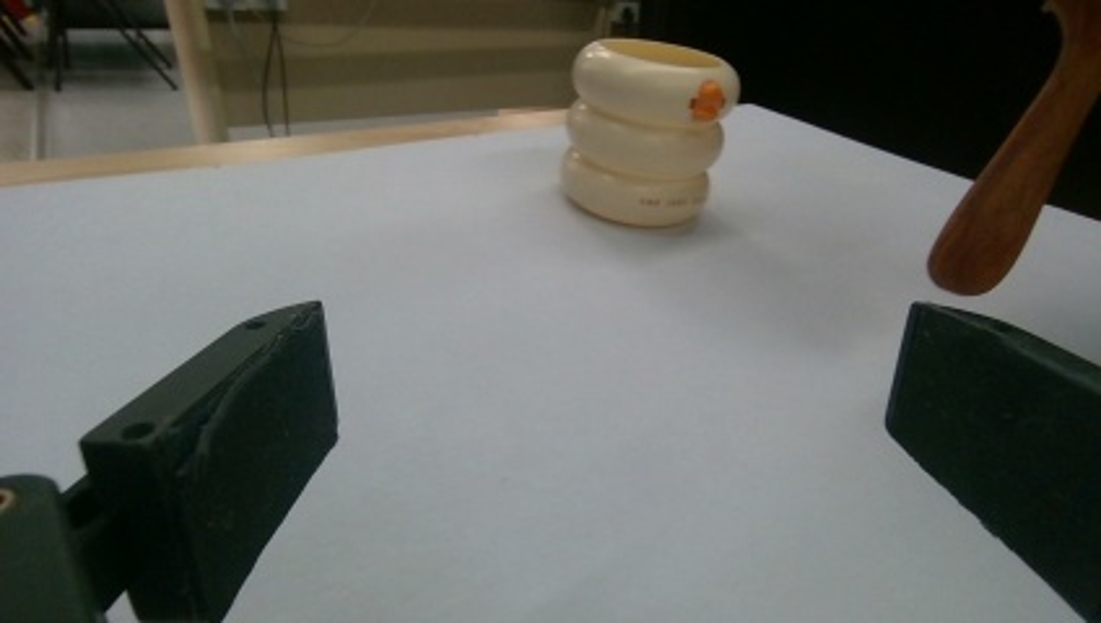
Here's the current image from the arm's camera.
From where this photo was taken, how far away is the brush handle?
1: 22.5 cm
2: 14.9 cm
1

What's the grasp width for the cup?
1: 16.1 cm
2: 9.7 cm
2

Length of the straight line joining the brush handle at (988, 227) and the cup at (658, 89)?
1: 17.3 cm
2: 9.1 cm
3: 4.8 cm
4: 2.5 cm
1

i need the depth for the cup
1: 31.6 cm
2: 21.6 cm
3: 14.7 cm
1

